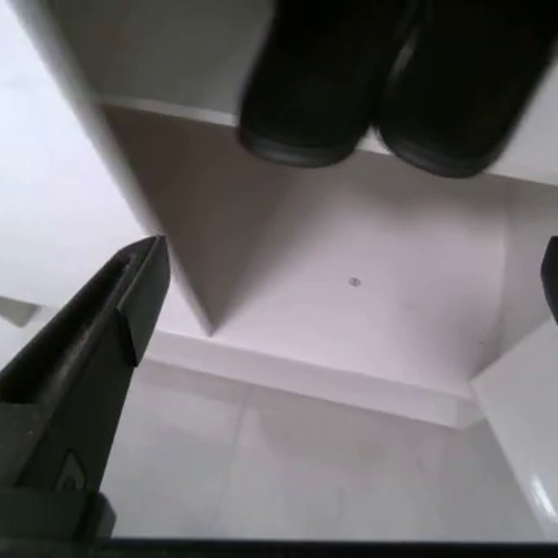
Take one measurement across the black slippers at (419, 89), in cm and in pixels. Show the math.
True size ≈ 15.3 cm
Endpoints: (244, 89), (537, 89)
Apparent size = 537 - 244 = 293 px
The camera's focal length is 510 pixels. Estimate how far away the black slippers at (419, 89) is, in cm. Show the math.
Depth = focal length × true size / apparent size = 510 × 15.3 / 293 = 26.6 cm
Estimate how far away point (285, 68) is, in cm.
26.4
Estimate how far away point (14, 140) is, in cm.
21.9
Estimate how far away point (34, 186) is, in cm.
25.4
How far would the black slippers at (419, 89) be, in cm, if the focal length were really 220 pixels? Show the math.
Depth = focal length × true size / apparent size = 220 × 15.3 / 293 = 11.5 cm
